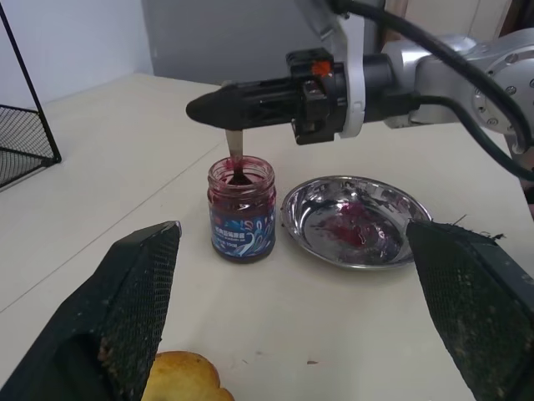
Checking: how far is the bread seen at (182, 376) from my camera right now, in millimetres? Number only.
181
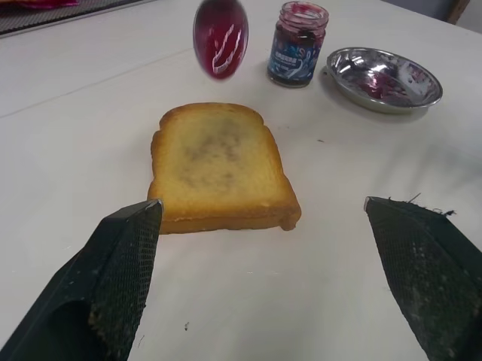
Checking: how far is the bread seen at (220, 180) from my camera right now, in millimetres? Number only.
219
